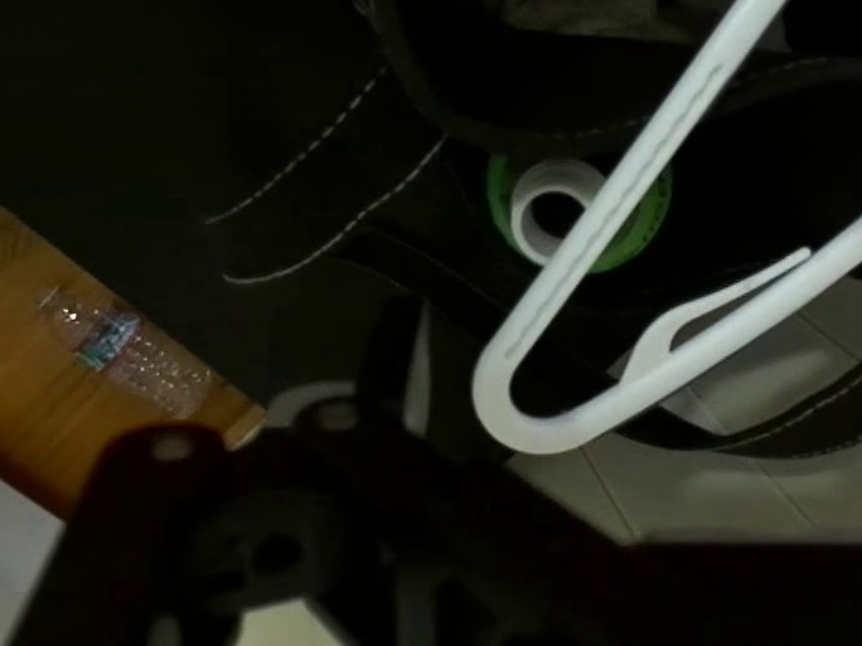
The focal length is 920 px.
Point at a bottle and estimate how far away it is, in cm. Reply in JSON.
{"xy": [106, 333], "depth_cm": 95.5}
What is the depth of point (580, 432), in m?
0.268
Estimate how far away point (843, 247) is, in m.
0.273
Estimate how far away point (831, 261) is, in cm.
27.5
